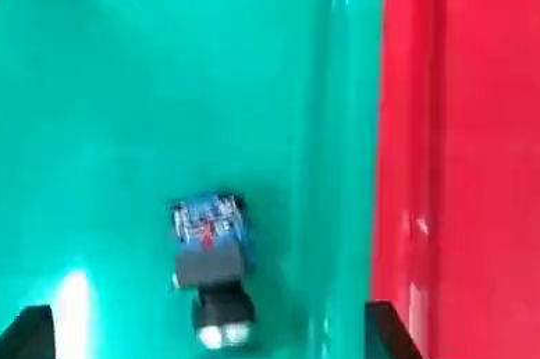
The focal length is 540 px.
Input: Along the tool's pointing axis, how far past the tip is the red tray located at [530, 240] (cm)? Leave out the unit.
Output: 9.1
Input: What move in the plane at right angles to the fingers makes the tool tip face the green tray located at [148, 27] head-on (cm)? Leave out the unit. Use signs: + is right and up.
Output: (-4.7, +9.2)
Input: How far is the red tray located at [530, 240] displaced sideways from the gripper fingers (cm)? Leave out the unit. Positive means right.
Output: +14.0
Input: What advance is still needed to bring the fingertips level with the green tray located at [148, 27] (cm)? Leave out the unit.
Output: 16.8
